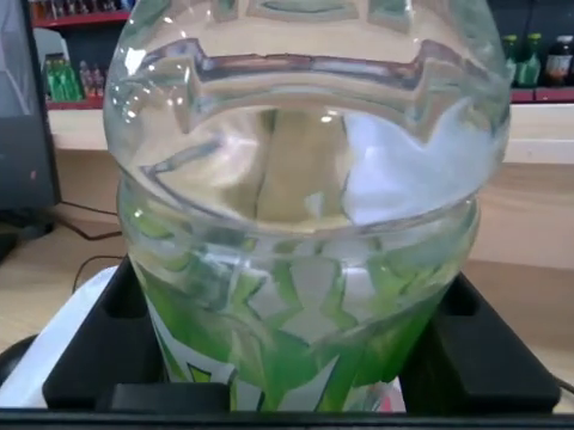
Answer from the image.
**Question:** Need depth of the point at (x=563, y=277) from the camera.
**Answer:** about 0.452 m

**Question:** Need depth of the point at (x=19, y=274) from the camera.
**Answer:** about 0.472 m

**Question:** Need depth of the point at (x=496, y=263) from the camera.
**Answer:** about 0.478 m

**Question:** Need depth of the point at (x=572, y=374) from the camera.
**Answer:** about 0.338 m

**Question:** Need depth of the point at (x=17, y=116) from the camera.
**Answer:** about 0.394 m

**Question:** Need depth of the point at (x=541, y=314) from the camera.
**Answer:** about 0.401 m

